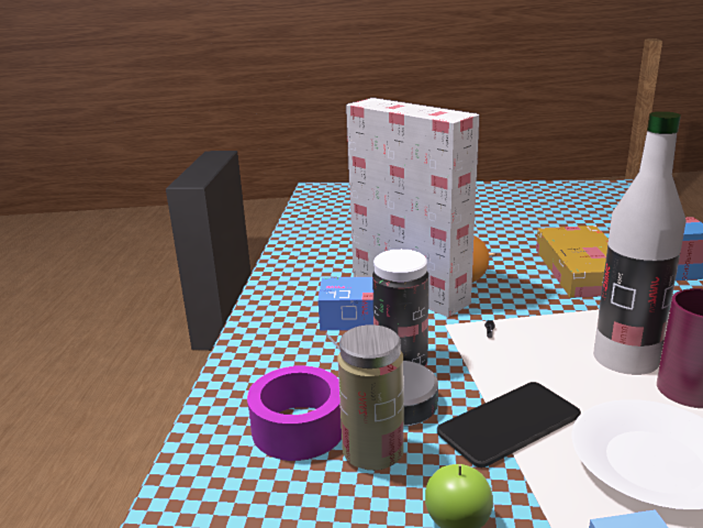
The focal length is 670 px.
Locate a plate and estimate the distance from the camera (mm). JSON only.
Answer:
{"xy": [660, 454], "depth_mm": 682}

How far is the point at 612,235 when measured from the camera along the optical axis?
77.5 cm

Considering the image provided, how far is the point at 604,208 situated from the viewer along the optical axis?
1.31 metres

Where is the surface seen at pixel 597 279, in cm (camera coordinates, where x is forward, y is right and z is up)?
(98.0, 35.2, -2.3)

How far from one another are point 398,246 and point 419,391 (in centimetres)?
28.8

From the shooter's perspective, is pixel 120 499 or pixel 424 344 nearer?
pixel 424 344

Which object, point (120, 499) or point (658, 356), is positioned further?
point (120, 499)

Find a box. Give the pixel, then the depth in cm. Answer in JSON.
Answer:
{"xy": [414, 191], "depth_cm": 91.9}

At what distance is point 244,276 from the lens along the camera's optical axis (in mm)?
2669

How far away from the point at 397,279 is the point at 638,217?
270 millimetres

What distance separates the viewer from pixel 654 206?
73.4 cm

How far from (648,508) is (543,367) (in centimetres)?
23.2

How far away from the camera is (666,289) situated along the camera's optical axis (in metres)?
0.77

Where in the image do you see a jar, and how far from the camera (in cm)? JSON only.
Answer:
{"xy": [371, 397], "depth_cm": 63.5}

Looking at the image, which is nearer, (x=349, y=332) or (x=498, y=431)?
(x=349, y=332)

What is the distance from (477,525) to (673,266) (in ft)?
1.24

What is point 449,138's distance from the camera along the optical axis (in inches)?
33.33

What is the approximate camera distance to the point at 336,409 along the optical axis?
70.0 centimetres

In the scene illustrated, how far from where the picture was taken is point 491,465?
68.2cm

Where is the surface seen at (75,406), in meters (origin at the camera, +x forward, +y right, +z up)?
(2.155, -0.896, -0.461)
